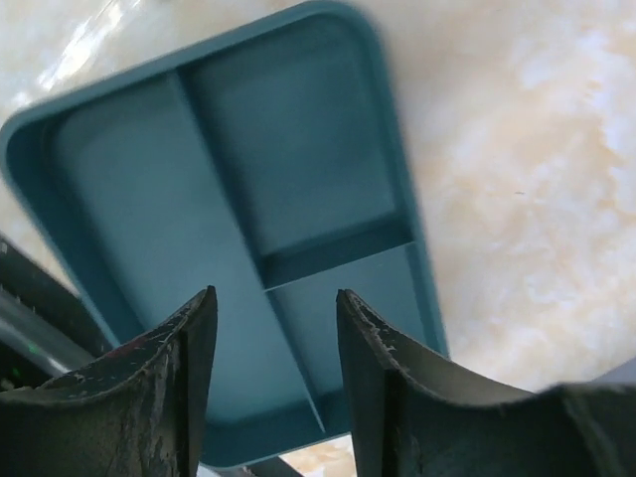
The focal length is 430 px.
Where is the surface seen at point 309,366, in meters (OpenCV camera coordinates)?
(-0.005, 0.075, 0.253)

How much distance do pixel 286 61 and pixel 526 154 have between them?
0.416 ft

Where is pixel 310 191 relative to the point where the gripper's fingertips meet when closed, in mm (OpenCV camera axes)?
(11, -44, 61)

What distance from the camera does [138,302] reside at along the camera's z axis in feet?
0.721

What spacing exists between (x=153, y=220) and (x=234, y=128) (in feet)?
0.195

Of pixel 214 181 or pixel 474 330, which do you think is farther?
pixel 474 330

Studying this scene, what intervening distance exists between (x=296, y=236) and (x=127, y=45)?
11.4 cm

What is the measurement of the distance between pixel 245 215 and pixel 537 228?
157mm

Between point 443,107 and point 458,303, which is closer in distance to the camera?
point 443,107

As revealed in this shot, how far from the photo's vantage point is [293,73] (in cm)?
18.5

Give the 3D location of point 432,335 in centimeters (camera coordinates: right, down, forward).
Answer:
(6.1, 5.2, 23.4)

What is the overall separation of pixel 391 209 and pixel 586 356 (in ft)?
0.585

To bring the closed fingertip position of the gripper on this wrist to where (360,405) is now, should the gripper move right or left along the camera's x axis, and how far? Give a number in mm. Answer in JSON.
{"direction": "right", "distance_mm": 25}

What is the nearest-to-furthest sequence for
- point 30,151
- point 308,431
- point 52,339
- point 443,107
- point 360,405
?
1. point 360,405
2. point 30,151
3. point 443,107
4. point 52,339
5. point 308,431

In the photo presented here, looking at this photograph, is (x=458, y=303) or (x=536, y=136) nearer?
(x=536, y=136)

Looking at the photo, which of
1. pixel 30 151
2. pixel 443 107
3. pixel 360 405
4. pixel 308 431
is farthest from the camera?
pixel 308 431

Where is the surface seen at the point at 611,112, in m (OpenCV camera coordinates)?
(0.142, -0.061, 0.217)

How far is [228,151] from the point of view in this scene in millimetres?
195

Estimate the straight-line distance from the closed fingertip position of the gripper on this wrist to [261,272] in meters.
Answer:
0.066

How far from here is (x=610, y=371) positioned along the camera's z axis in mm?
297

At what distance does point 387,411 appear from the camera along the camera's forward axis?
80 mm

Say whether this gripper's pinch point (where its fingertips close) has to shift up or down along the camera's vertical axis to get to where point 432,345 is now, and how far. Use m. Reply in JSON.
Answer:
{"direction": "down", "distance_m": 0.038}

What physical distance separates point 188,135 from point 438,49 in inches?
4.60

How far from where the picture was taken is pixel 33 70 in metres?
0.170

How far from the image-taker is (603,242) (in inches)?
9.86

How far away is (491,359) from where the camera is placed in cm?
27.6

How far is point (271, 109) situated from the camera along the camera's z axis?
190 millimetres
